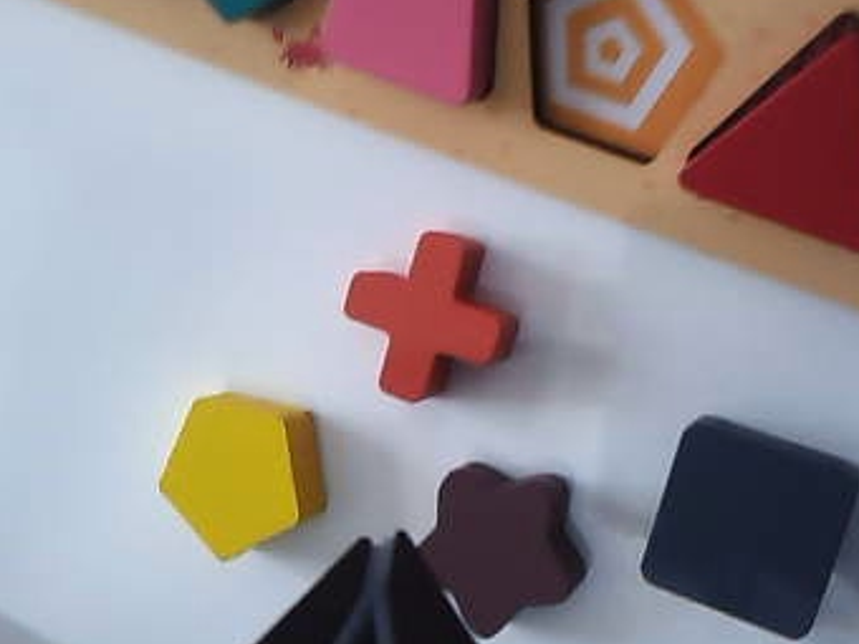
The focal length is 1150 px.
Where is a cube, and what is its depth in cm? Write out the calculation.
Pixel: (751, 521)
Endpoints: (662, 496), (837, 556)
Span in pixels = sqrt((837 - 662)**2 + (556 - 496)**2) = 185 px
Actual span ~ 3.2 cm
Distance from the camera = focal length * actual span / span in pixels = 1150 * 3.2 / 185 = 19.9 cm
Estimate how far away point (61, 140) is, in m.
0.261
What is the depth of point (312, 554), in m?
0.252
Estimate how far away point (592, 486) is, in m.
0.229
